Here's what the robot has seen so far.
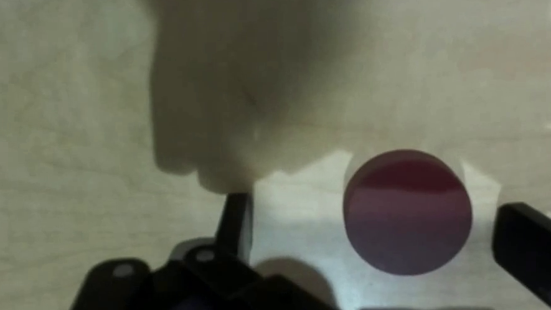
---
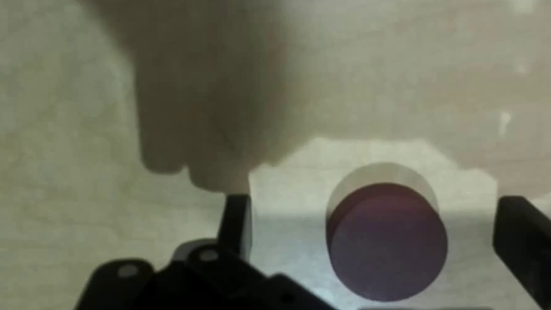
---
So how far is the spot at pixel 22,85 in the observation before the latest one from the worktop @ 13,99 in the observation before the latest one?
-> 6 millimeters
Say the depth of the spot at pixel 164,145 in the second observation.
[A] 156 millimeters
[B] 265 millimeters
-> [A] 156 millimeters
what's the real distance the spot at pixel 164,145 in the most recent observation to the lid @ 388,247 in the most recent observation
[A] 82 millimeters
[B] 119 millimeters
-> [A] 82 millimeters
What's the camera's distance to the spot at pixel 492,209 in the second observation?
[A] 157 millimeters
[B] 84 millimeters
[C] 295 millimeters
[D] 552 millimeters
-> [A] 157 millimeters
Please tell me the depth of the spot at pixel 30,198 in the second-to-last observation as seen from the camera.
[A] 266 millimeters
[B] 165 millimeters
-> [B] 165 millimeters
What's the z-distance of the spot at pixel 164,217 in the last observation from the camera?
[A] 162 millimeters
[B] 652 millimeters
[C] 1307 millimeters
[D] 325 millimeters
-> [A] 162 millimeters
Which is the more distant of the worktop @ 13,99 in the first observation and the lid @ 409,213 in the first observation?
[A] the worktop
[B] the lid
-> [A] the worktop
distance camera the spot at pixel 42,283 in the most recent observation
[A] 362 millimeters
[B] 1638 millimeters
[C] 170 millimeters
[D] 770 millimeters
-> [C] 170 millimeters
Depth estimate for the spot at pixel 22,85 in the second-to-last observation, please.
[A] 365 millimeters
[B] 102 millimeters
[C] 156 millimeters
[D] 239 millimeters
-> [C] 156 millimeters
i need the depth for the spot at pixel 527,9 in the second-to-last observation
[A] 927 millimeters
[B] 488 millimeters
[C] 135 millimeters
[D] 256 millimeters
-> [C] 135 millimeters
